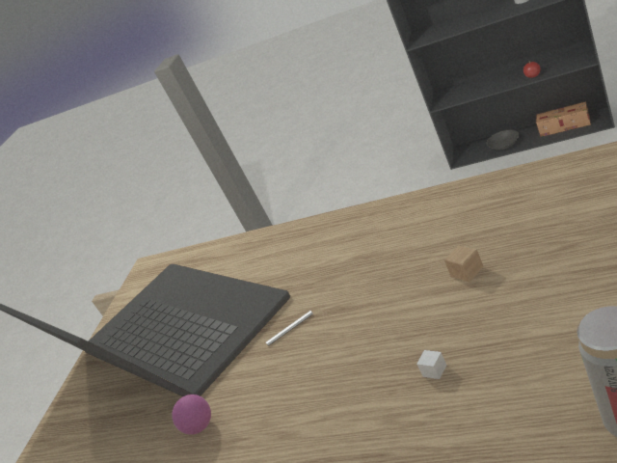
- Give the depth of the laptop seen at 179,328 relative to the camera. No need to be exact. Don't use digits.
- one hundred twenty-one centimetres
- For this image, determine the depth of the ball seen at 191,414. No need to be exact. Don't use digits.
- ninety-eight centimetres
- Is the surface at 497,296 more than 40 centimetres from where the picture was taken? (Y/N)
- Y
